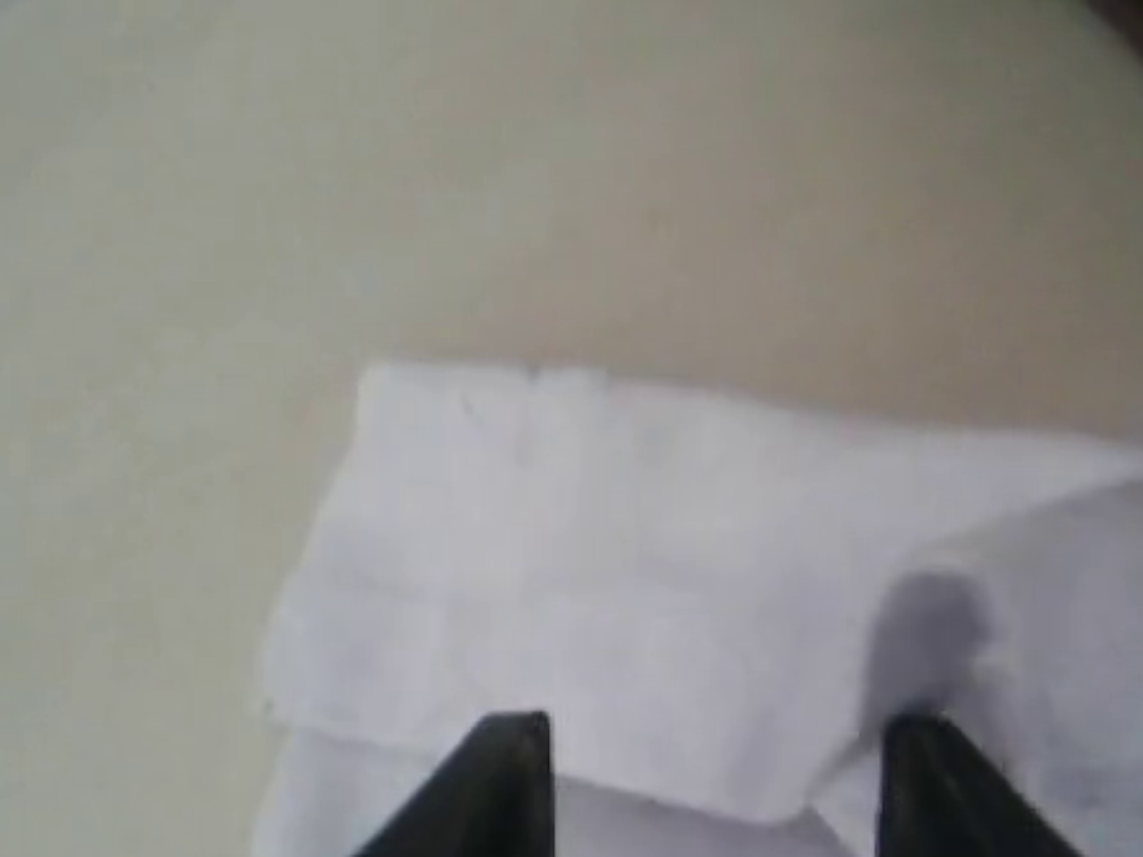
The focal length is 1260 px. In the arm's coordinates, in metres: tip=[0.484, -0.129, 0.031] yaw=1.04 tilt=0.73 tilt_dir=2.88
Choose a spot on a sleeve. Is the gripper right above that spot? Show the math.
Sleeve: at (566, 556)
Where the gripper would land: (803, 834)
Error right in the image ≈ -0.035 m
Error up in the image ≈ 0.040 m
Image right, in the arm's axes = (cos(yaw), sin(yaw)) = (cos(1.04), sin(1.04)) = (0.506, 0.862)
Image up, in the arm's axes = (-sin(yaw), cos(yaw)) = (-0.862, 0.506)
Move = error right × image right + error up × image up = -0.035 × (0.506, 0.862) + 0.040 × (-0.862, 0.506) = (-0.052, -0.010) m
Goal = tip + move = (0.484, -0.129) + (-0.052, -0.010) = (0.432, -0.139) m
Length of the move = √((-0.052)² + (-0.010)²) = 0.053 m
Lined up (within 0.02 m)? 0.053 ≥ 0.02, so no
